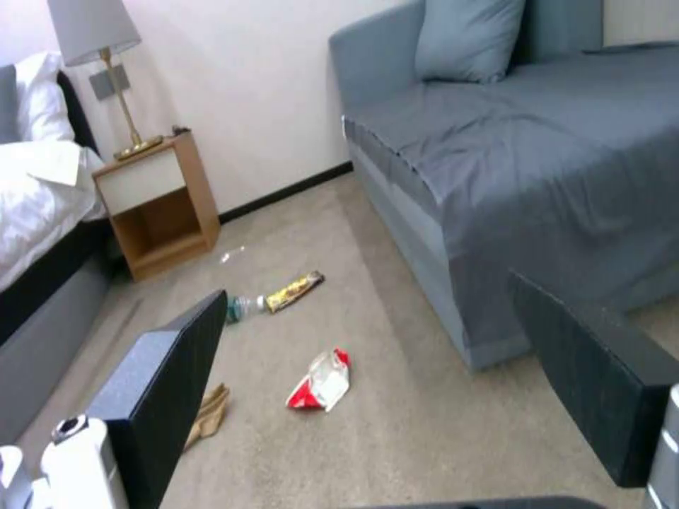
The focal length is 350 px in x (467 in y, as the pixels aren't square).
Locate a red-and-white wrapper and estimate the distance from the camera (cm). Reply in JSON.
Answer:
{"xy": [321, 382], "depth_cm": 78.5}

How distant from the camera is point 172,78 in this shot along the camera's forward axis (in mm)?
1822

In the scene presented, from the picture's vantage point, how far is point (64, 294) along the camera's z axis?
4.432 feet

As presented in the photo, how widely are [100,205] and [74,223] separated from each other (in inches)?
7.68

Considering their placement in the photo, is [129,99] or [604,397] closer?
[604,397]

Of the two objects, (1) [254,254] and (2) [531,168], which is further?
(1) [254,254]

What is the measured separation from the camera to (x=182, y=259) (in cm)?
176.3

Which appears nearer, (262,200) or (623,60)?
(623,60)

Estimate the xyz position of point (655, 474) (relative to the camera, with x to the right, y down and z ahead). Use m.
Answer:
(0.066, 0.035, 0.074)

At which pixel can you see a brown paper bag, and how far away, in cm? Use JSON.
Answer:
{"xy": [210, 416], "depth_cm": 82.1}

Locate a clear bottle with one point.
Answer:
[245,305]

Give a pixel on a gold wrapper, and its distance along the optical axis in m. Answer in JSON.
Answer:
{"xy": [296, 289], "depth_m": 1.184}

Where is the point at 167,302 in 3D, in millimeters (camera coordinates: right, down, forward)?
(-713, 162, 1452)

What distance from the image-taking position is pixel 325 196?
1.897 m

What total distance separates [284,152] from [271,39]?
0.450 metres

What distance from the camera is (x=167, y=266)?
1753 mm

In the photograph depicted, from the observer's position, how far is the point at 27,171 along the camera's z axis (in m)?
1.285

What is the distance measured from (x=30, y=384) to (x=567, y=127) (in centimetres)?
155.2

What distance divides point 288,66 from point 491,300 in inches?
64.11

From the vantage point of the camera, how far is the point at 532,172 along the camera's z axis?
57.1cm

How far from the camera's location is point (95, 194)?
1538 mm
